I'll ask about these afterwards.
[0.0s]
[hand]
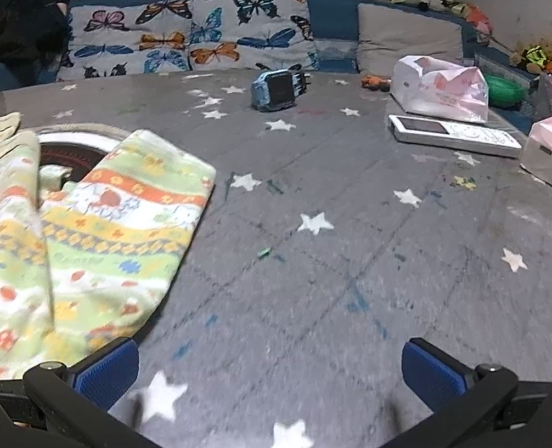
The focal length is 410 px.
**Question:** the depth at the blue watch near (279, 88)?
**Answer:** 0.428m

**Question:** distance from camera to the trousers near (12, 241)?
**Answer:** 0.189m

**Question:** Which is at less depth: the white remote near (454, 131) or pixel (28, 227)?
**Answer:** Pixel (28, 227)

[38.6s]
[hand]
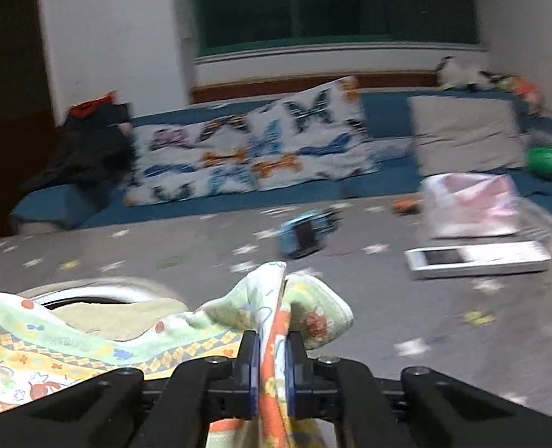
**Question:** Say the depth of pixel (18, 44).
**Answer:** 1.956m

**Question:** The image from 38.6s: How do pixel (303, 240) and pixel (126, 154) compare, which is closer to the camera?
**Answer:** Pixel (303, 240)

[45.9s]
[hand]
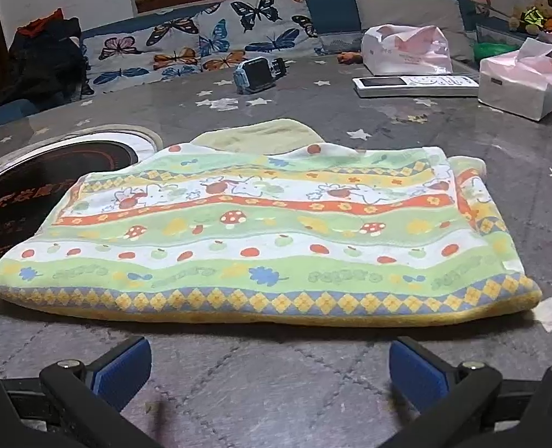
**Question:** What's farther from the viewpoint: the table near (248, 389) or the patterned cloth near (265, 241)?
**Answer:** The patterned cloth

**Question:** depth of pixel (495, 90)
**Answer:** 0.401m

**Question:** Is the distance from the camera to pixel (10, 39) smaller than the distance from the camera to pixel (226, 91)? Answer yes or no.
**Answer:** No

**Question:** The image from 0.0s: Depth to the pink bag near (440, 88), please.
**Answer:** 0.455m

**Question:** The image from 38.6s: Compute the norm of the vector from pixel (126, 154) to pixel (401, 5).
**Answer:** 2.136m

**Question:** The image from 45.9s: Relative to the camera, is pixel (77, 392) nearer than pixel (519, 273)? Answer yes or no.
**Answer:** Yes

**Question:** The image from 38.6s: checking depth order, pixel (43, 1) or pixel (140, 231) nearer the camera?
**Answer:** Pixel (140, 231)

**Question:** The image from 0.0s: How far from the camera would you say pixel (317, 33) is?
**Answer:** 1.848m

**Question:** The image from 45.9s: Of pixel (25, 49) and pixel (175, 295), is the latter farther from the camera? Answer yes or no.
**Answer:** No

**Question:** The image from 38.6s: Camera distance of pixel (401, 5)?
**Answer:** 2.524m

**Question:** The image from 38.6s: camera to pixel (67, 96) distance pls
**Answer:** 2.028m

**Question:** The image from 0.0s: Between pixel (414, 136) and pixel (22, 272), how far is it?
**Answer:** 0.359m

